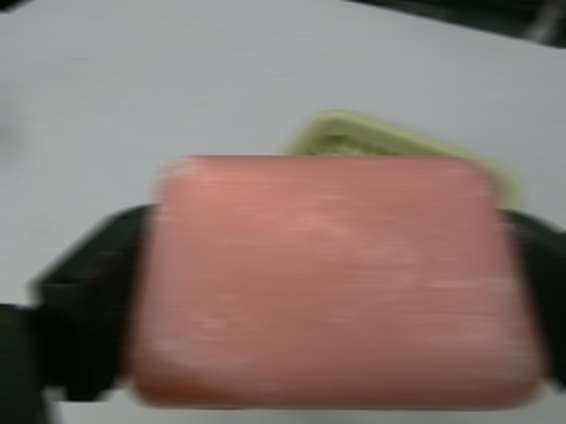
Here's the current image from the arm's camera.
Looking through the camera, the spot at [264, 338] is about 7 centimeters away.
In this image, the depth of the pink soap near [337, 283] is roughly 7 centimeters.
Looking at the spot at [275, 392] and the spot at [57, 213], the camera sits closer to the spot at [275, 392].
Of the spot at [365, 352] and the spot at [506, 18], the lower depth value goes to the spot at [365, 352].
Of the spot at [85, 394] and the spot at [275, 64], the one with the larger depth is the spot at [275, 64].
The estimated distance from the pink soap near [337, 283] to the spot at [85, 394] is 5 centimeters.
